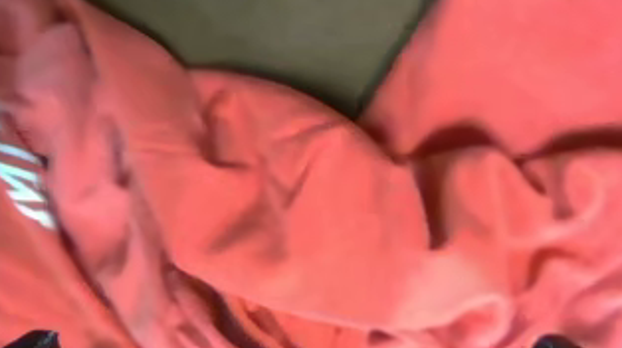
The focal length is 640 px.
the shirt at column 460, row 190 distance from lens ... 27 cm
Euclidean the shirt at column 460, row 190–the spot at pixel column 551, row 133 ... 4 cm
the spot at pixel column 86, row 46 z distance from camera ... 32 cm
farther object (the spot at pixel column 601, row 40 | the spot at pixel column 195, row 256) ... the spot at pixel column 195, row 256
